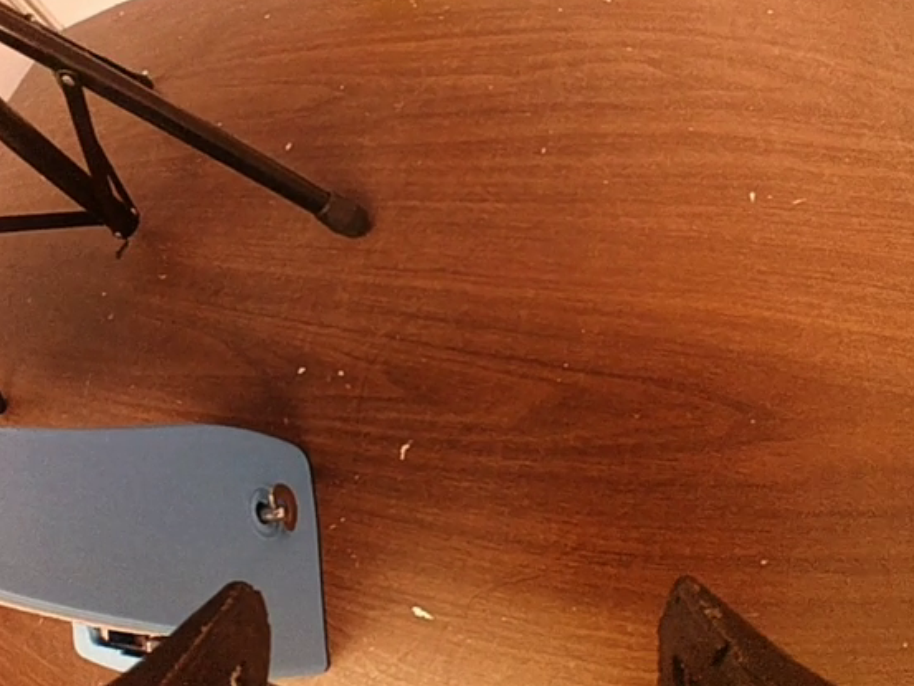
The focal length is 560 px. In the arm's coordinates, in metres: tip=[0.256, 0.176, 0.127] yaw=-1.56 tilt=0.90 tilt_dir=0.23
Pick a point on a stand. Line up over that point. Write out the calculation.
Stand: pixel (81, 70)
Where the gripper would land: (544, 591)
Offset right in the picture: about -0.152 m
Offset up in the picture: about 0.184 m
Picture right, in the arm's axes = (cos(yaw), sin(yaw)) = (cos(-1.56), sin(-1.56)) = (0.011, -1.000)
Picture up, in the arm's axes = (-sin(yaw), cos(yaw)) = (1.000, 0.011)
Move = offset right * picture right + offset up * picture up = -0.152 * (0.011, -1.000) + 0.184 * (1.000, 0.011) = (0.182, 0.154) m
New position = tip + move = (0.256, 0.176) + (0.182, 0.154) = (0.438, 0.330) m
Distance to move = sqrt(0.182^2 + 0.154^2) = 0.238 m
Lined up to begin with (within 0.02 m)? 0.238 >= 0.02, so no
